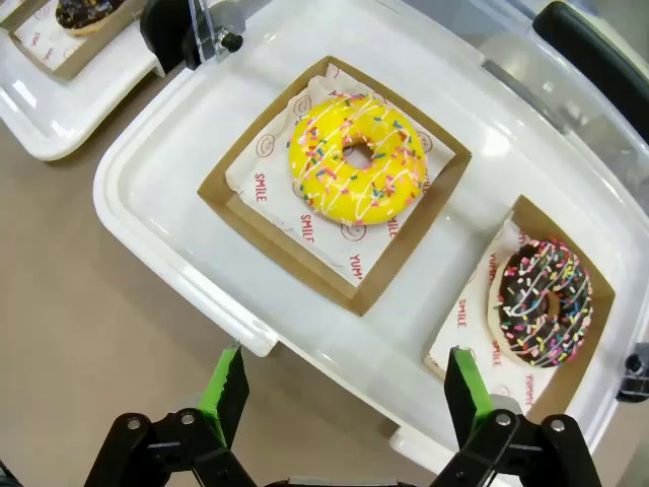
Which side of the chocolate donut at pixel x=539, y=314, left or right from the camera's view, can a gripper come in from sideways with no risk of bumping the yellow donut at pixel x=352, y=197?
right
If I drag the yellow donut at pixel x=352, y=197 straight toward the chocolate donut at pixel x=539, y=314, which way does it move in the image, right or left?
right
